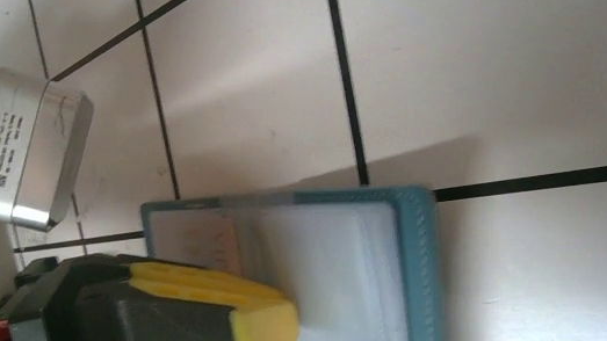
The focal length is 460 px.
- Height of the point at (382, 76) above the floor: 0.0 inches
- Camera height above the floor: 5.8 inches
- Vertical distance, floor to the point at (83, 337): 3.3 inches
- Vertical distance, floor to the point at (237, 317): 1.9 inches
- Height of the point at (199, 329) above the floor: 2.3 inches
